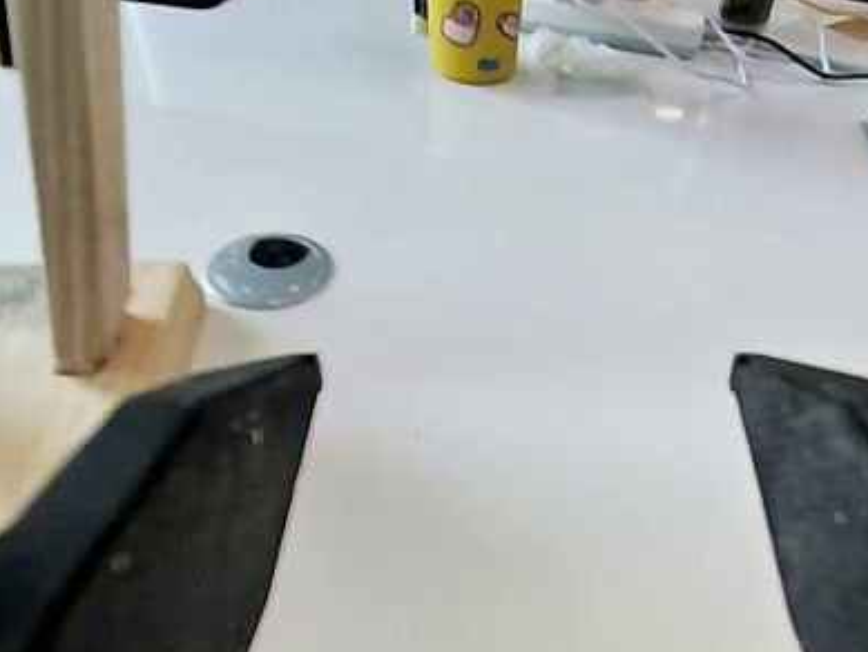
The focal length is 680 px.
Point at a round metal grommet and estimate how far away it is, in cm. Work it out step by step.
Location: (264, 273)
Edge pixels: (208, 272), (331, 272)
Size in pixels = 331 − 208 = 123 px
True size ≈ 5.8 cm
Distance = focal length × true size / size in pixels = 680 × 5.8 / 123 = 32.1 cm
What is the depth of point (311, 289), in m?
0.328
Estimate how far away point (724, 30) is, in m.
0.638
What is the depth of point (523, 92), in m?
0.530
